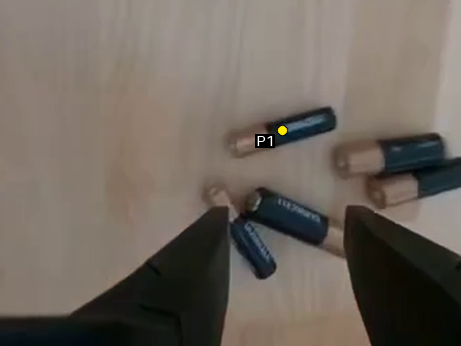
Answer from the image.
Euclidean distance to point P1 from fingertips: 56 mm
